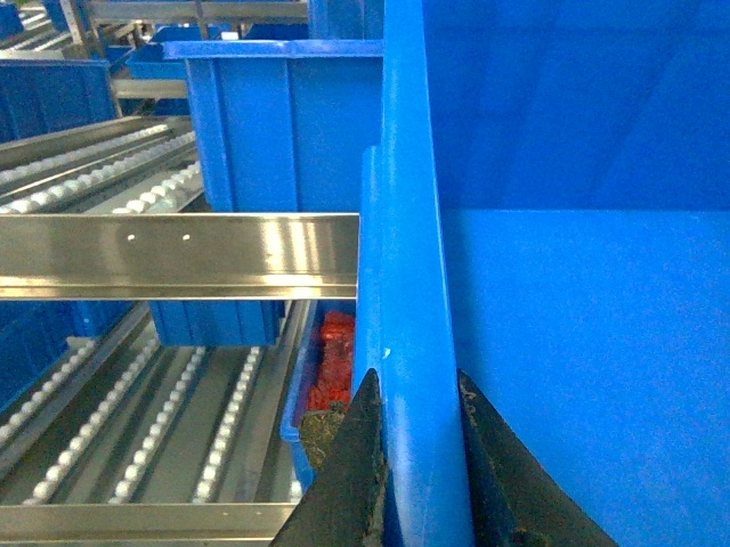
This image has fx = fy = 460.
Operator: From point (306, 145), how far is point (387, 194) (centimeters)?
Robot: Roughly 36.1 centimeters.
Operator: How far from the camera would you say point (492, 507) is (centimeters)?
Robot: Roughly 7.6 centimeters.
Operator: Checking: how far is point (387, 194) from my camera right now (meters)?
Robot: Roughly 0.121 meters.
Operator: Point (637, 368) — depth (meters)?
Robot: Roughly 0.272 meters.
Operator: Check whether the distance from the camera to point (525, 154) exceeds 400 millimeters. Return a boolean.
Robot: False
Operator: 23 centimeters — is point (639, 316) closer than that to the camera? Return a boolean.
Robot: False
